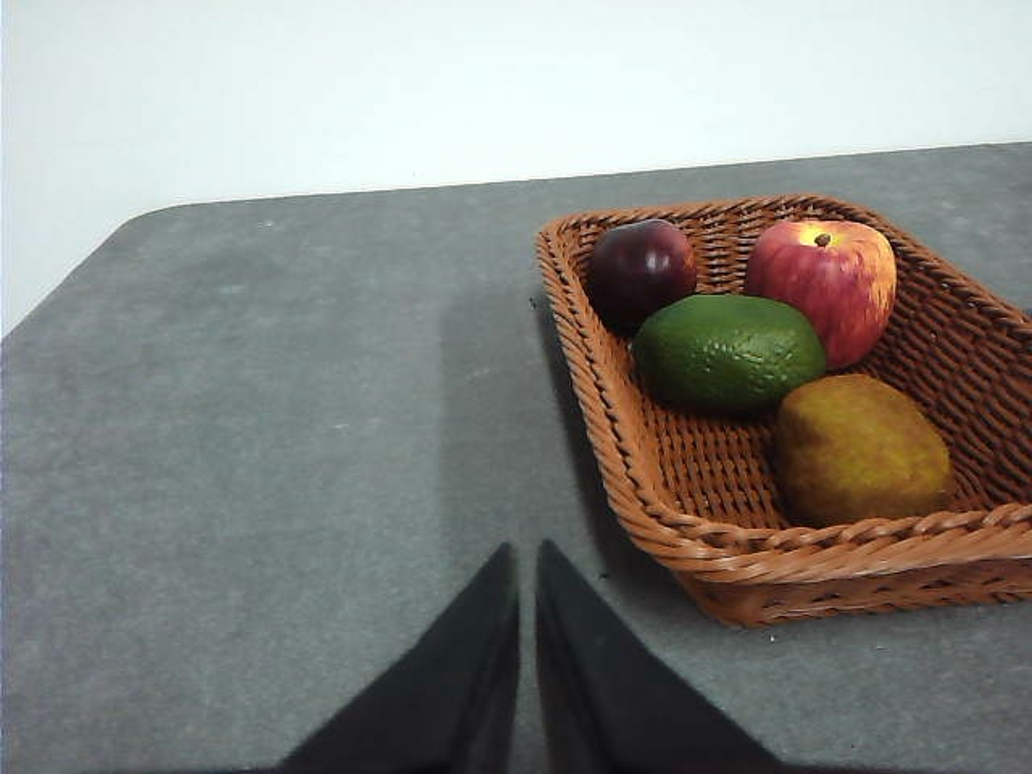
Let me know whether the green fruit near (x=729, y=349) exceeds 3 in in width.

Nope.

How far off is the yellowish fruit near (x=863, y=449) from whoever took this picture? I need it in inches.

Approximately 10.0 in.

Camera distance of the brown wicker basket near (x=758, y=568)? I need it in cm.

Approximately 20.3 cm.

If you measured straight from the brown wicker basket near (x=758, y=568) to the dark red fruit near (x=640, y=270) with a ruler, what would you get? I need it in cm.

Approximately 21.5 cm.

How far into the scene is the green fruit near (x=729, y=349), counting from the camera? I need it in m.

Approximately 0.315 m.

